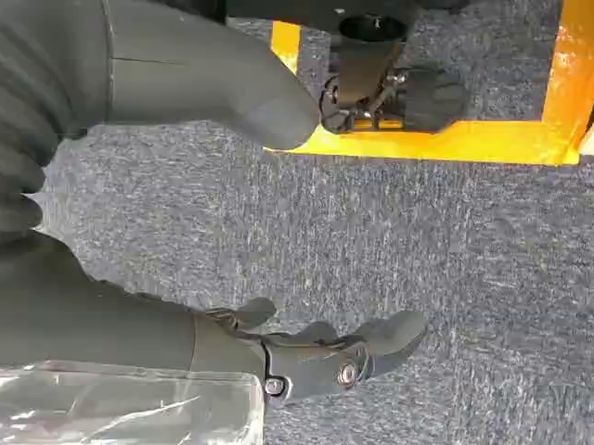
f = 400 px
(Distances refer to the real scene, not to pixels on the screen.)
What distance separates the spot at pixel (x=417, y=247) from the spot at pixel (x=534, y=84)?
Answer:
12.1 inches
Which is farther away in this picture, the spot at pixel (x=565, y=234) or the spot at pixel (x=380, y=191)?
Answer:
the spot at pixel (x=380, y=191)
Say how far the spot at pixel (x=565, y=234) is from the spot at pixel (x=77, y=227).
Answer:
45.9 inches
What's the range from the camera to the spot at pixel (x=79, y=168)?
Answer:
44.8 inches
At what distance from the camera does the spot at pixel (x=77, y=227) appear?
Answer:
45.3 inches
Which one's further back, the spot at pixel (x=534, y=84) or the spot at pixel (x=84, y=209)?
Answer:
the spot at pixel (x=84, y=209)
I'm wondering how far the spot at pixel (x=380, y=191) is from the spot at pixel (x=79, y=168).
Answer:
34.2 inches
